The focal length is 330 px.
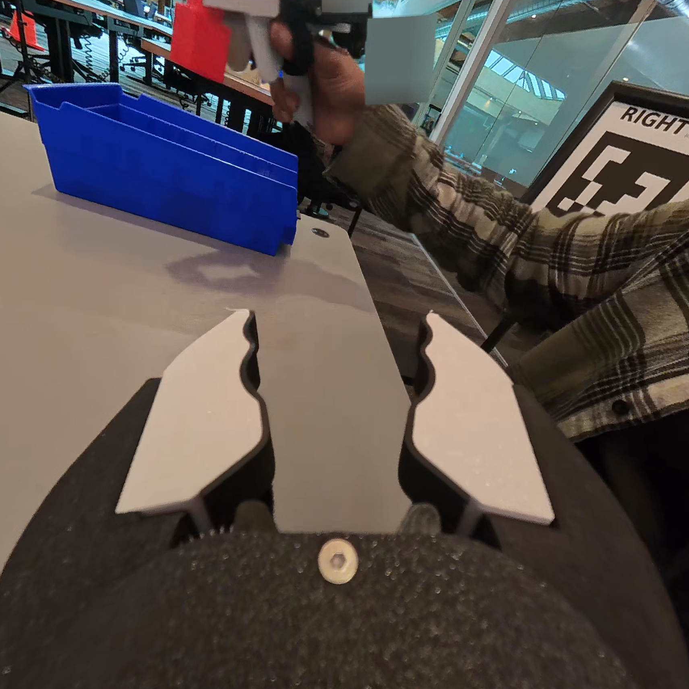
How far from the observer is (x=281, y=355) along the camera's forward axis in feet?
1.025

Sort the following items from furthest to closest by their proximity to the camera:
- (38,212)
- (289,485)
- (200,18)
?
1. (38,212)
2. (200,18)
3. (289,485)

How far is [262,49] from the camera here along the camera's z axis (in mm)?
269

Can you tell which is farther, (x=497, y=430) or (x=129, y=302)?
(x=129, y=302)

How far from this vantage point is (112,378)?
228 millimetres

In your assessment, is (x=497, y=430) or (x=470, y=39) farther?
(x=470, y=39)

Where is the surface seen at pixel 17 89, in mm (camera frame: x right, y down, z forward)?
(-2654, -2069, 2592)

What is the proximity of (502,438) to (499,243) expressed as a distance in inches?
15.46

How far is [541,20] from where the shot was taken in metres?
3.191

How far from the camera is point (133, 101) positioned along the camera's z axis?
48.5 centimetres

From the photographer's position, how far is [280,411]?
0.261m

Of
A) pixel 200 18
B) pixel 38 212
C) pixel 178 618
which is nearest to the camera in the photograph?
pixel 178 618

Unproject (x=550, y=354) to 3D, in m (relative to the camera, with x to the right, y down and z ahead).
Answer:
(0.209, 0.011, 0.332)

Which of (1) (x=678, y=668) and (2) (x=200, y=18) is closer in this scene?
(1) (x=678, y=668)

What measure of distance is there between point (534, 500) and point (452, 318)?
251.8 cm

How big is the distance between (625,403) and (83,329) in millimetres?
419

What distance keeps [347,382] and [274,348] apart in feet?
0.257

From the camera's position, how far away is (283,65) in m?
0.289

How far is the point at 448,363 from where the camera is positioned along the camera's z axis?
97 millimetres

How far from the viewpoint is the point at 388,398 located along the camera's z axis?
0.321 m

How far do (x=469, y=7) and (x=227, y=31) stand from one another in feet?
17.550

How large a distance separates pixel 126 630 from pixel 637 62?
4.147 meters

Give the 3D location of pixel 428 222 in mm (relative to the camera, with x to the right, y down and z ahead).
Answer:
(105, -151, 403)
